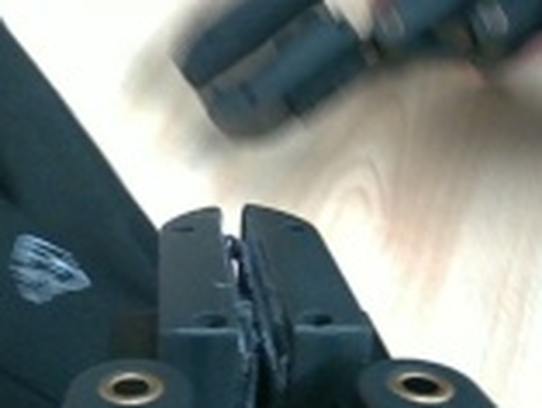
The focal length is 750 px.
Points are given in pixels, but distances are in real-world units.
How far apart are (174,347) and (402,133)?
0.195m

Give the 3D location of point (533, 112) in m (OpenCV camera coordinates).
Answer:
(0.101, -0.034, 0.312)

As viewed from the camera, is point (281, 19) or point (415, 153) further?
point (415, 153)

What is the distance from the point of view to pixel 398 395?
2.98 inches

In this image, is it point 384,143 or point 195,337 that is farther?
point 384,143

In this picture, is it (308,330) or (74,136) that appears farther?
(74,136)

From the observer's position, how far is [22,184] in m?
0.176

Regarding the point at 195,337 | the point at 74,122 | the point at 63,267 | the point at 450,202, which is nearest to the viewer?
the point at 195,337

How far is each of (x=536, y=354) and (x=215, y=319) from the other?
0.173m

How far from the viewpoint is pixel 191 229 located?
0.111 meters

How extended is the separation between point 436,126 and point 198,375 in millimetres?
210

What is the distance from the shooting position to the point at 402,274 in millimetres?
227

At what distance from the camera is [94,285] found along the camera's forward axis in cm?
17.2

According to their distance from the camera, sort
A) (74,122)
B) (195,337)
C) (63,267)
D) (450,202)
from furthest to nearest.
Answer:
1. (450,202)
2. (74,122)
3. (63,267)
4. (195,337)

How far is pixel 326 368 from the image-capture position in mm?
85

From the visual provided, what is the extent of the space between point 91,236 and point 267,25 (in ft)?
0.242

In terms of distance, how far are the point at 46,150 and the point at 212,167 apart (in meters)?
0.052

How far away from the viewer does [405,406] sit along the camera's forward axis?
74 millimetres

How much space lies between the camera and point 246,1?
0.201 metres

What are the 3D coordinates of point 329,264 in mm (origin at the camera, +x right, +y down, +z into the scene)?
(7, 8, 100)

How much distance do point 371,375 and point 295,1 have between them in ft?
0.470

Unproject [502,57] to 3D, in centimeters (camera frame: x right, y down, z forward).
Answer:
(5.4, -3.4, 18.9)

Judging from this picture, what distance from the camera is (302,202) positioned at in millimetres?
226
